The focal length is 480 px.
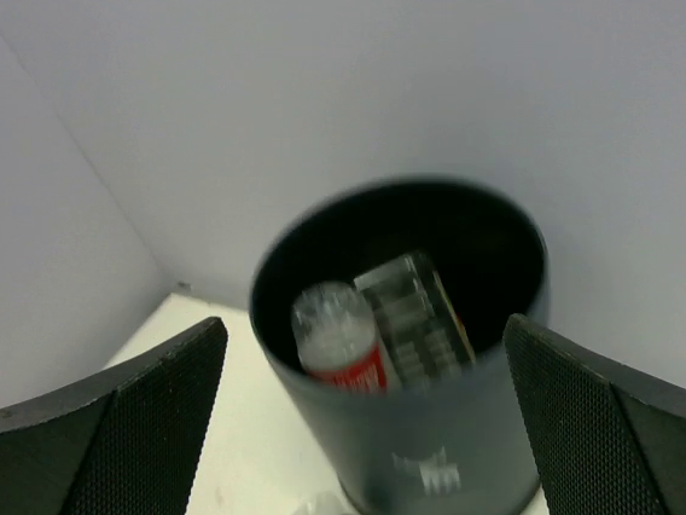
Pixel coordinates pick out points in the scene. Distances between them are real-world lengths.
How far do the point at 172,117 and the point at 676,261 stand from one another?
0.53 metres

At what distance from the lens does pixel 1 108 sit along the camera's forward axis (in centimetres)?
60.6

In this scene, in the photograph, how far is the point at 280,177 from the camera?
1.739 feet

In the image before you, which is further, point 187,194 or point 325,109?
point 187,194

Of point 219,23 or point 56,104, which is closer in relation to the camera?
point 219,23

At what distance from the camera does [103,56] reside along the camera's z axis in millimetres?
541

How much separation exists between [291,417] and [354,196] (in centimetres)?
30.7

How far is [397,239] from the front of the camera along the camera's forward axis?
431 mm

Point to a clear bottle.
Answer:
[414,310]

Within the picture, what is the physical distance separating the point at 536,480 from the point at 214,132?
0.48 metres

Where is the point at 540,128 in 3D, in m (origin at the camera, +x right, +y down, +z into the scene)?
(0.151, -0.098, 0.354)

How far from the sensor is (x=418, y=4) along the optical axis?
0.34 metres

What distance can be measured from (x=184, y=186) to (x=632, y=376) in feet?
2.01

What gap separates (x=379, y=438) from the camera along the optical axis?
29.2 centimetres

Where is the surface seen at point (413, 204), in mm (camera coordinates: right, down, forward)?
(61, -45, 408)

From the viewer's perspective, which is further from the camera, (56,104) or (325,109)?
(56,104)

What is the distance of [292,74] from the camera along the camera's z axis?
0.43 m

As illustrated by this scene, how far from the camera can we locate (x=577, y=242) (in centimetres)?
40.1
